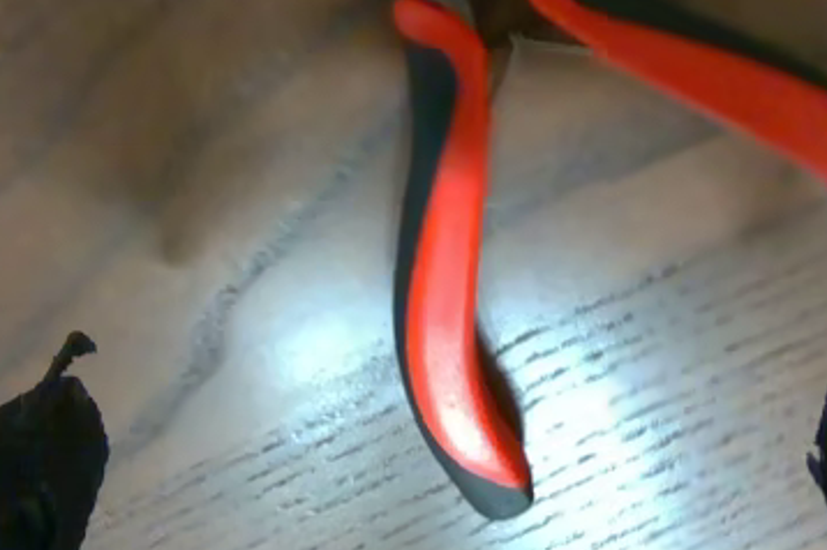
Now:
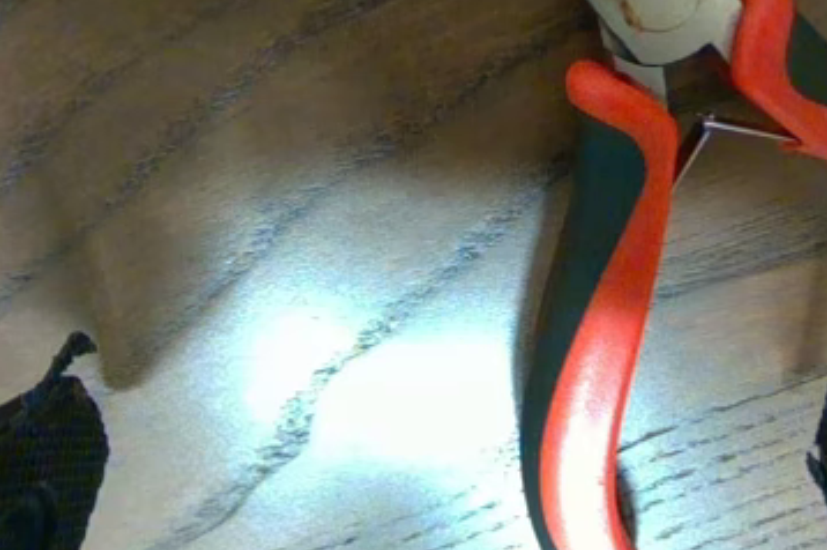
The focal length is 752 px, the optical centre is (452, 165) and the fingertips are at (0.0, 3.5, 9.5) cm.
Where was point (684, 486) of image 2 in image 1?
[560, 384]
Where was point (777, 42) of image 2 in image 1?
out of view
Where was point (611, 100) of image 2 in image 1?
[427, 26]
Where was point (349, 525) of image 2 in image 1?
[269, 432]
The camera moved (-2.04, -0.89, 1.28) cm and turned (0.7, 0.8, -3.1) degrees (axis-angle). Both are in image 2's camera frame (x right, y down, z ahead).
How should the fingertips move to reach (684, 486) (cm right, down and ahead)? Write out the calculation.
In image 1: (560, 384)
Lens distortion: small
Without the rotation = (560, 384) rotated by (-0.7, -0.8, 3.1) degrees = (537, 399)
Shift in x = 537 - 684 = -147 px
Pixels from centre = 537 - 452 = 85 px
Depth = (focal length * move right - pixels from centre * move ahead) / shift = (752 * (-2.04) - 85 * 1.28) / (-147) = (-1534.08 - 108.8) / (-147) = -1642.88 / (-147) = 11.2 cm
Right of the camera = (x - centre x) * depth / focal length = (684 - 452) * 11.2 / 752 = 3.5 cm
Down from the camera = (y - centre y) * depth / focal length = (486 - 165) * 11.2 / 752 = 4.8 cm
Offset = (right, down, depth) - fingertips = (3.5, 4.8, 11.2) - (0.0, 3.5, 9.5) = (3.5, 1.3, 1.7) cm
Between the fingers? no
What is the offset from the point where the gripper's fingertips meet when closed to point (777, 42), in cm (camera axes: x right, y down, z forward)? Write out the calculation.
In image 1: out of view, so can't triangulate
Depth ≈ 7.5 cm
Right of the camera = (x - centre x) * depth / focal length = (777 - 452) * 7.5 / 752 = 3.2 cm
Down from the camera = (y - centre y) * depth / focal length = (42 - 165) * 7.5 / 752 = -1.2 cm
Offset = (right, down, depth) - fingertips = (3.2, -1.2, 7.5) - (0.0, 3.5, 9.5) = (3.2, -4.7, -2.0) cm
Between the fingers? no
